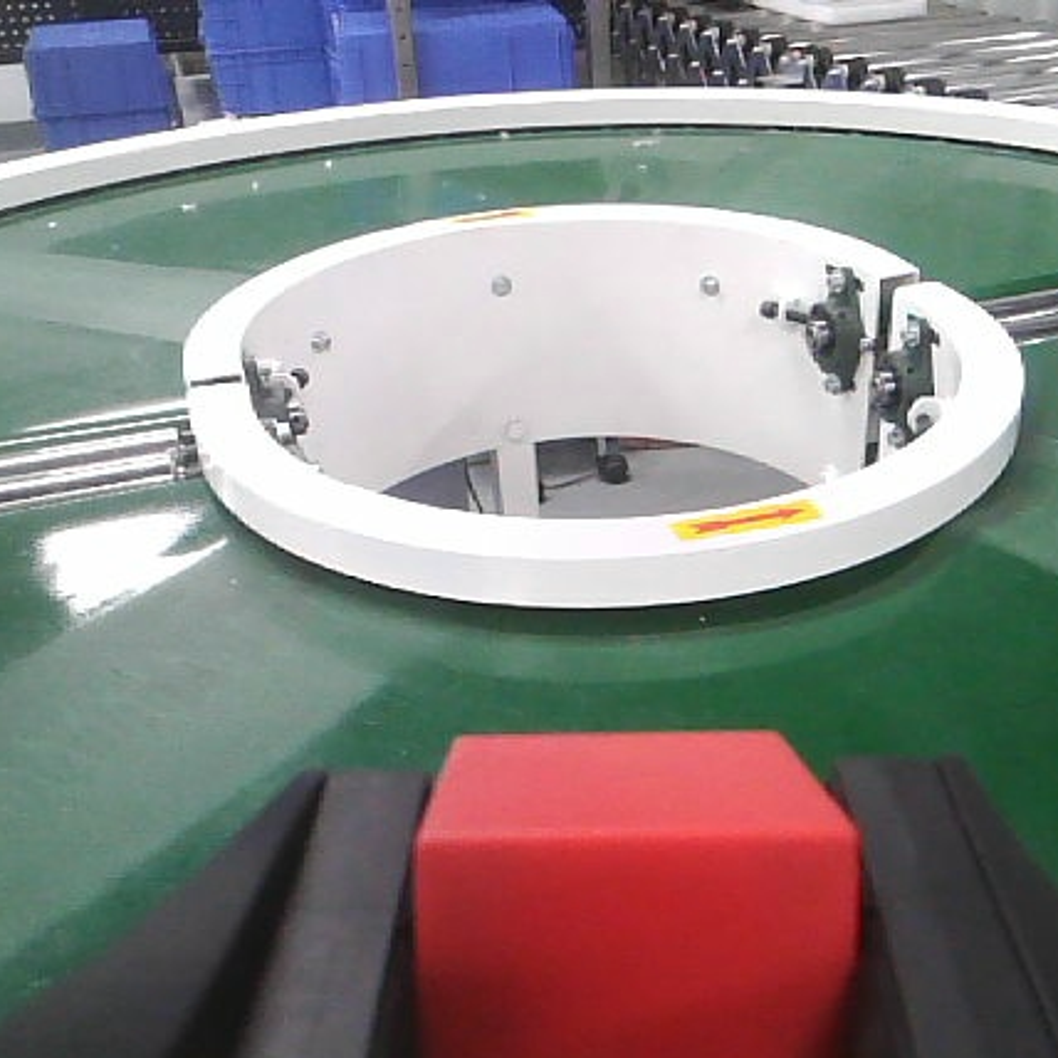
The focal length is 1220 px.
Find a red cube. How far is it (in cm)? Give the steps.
Pixel: (639, 940)
Endpoints: (416, 959), (859, 959)
Span in the image = 859 − 416 = 443 px
True span ≈ 3.6 cm
Depth = focal length × true span / span in the image = 1220 × 3.6 / 443 = 9.9 cm
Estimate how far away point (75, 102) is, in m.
3.395
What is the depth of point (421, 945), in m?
0.097
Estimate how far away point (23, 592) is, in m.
0.685
